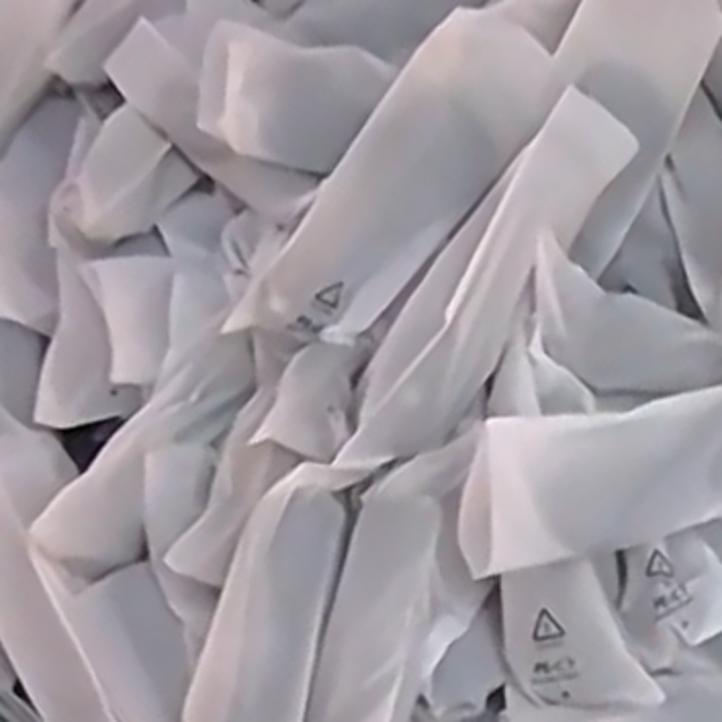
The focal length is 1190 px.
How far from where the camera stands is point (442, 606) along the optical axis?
417mm

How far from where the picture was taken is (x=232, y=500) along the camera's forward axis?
0.45 meters

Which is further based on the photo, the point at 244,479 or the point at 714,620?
the point at 244,479

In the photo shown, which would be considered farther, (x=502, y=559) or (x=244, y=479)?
(x=244, y=479)

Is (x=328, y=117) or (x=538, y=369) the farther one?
(x=328, y=117)

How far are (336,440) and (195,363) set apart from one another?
0.239 ft

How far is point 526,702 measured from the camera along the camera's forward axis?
1.331 ft

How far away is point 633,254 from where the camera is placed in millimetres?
465

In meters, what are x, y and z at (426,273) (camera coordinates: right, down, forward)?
(0.024, -0.032, 0.444)

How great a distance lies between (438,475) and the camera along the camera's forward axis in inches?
16.70

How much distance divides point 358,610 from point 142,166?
20.8 cm

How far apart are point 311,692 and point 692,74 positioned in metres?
0.27

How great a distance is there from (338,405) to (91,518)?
0.337 feet

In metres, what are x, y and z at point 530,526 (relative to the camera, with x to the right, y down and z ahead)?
(0.056, 0.054, 0.386)

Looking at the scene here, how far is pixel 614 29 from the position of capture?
18.23 inches

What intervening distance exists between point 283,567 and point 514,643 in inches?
3.34

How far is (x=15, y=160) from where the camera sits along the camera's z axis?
0.55 meters

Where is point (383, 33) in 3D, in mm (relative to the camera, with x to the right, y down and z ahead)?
(11, -142, 539)

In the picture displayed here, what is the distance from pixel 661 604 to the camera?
39.2cm

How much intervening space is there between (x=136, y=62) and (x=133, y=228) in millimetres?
74

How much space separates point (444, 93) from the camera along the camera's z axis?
0.46 metres
